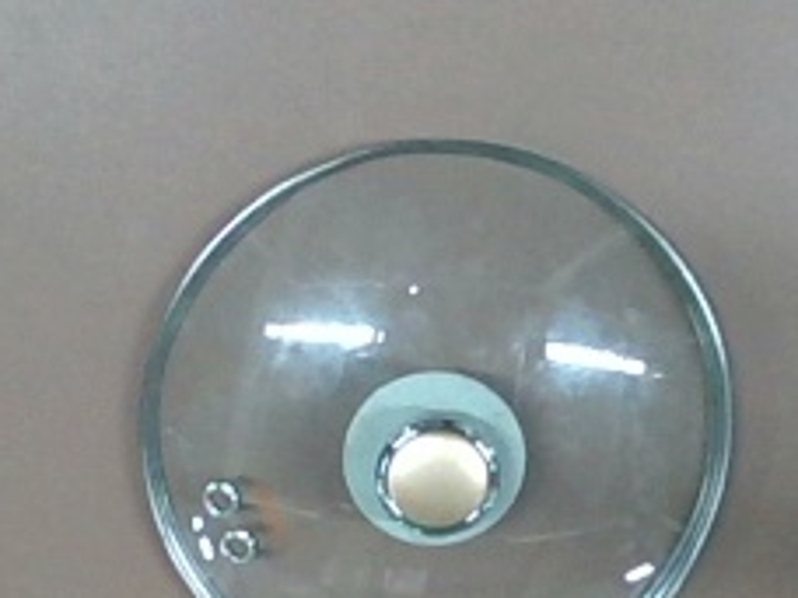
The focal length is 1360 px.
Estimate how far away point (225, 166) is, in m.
0.539
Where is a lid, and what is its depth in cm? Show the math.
Location: (439, 386)
Edge pixels: (141, 424), (729, 424)
Size in pixels = 729 - 141 = 588 px
Physical size ≈ 24.2 cm
Distance from the camera = focal length * physical size / size in pixels = 1360 * 24.2 / 588 = 56.0 cm
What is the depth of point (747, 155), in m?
0.532
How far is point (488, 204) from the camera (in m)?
0.539
